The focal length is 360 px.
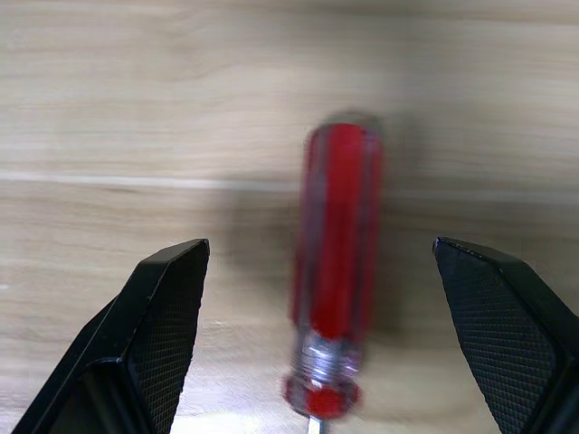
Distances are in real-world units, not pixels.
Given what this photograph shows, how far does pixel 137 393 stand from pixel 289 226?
72 millimetres

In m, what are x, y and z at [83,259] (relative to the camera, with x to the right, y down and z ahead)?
(-0.073, 0.014, 0.126)

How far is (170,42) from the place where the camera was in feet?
0.438

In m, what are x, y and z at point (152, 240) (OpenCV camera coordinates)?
(-0.048, 0.008, 0.126)

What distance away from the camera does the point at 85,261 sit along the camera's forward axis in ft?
0.413

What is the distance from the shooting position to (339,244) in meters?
0.102

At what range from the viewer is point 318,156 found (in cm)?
10.7

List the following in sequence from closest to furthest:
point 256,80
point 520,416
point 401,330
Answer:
point 520,416 < point 401,330 < point 256,80

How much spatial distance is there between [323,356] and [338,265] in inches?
1.02

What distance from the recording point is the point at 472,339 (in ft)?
0.267

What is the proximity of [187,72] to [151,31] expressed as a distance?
0.076ft

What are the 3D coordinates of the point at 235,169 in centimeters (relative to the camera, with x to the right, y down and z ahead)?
(-1.8, -1.8, 12.5)

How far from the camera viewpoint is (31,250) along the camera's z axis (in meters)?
0.127

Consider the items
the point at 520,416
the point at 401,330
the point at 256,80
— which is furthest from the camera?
the point at 256,80

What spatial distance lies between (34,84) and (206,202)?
3.26 inches

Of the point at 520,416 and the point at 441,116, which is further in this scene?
the point at 441,116

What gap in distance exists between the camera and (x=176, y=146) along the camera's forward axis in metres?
0.128

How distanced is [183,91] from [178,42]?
0.81 inches

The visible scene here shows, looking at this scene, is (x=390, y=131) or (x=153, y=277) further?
(x=390, y=131)

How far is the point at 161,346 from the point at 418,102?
111 mm

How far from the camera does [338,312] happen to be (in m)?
0.100

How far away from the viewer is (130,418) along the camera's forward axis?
0.201 ft
